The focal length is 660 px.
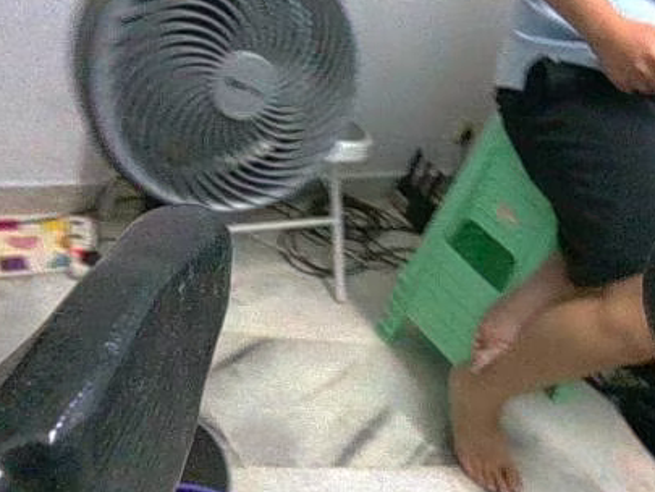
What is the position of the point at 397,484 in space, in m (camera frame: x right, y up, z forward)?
(0.114, -0.387, 1.085)

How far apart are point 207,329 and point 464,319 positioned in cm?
115.6

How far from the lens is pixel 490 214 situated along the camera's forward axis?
1.171 meters

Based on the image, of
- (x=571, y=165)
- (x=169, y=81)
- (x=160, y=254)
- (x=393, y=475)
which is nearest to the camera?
(x=160, y=254)

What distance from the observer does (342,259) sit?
1.432 m

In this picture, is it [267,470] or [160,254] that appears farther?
[267,470]

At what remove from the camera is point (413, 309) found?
1314 mm

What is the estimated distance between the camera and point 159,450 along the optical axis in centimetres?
7.7

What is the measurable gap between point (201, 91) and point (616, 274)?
0.620m

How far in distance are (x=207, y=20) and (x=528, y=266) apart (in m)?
0.747

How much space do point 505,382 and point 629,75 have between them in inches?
19.75

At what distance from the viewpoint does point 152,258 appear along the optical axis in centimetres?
8.0

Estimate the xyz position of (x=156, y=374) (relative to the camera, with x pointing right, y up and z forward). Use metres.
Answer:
(-0.018, -0.014, 0.073)

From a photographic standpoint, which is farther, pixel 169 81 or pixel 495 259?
pixel 495 259

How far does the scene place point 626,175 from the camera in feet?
2.925

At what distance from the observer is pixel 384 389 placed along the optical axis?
1.257 metres

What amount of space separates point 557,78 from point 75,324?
0.990 m

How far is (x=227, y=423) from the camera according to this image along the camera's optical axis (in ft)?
3.620

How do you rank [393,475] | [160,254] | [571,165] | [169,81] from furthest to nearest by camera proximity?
[393,475]
[571,165]
[169,81]
[160,254]

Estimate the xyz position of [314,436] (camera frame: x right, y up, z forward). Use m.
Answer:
(-0.020, -0.316, 1.125)

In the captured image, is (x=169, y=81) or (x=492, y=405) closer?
(x=169, y=81)

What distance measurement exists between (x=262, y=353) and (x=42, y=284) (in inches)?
16.55

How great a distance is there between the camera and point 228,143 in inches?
24.22
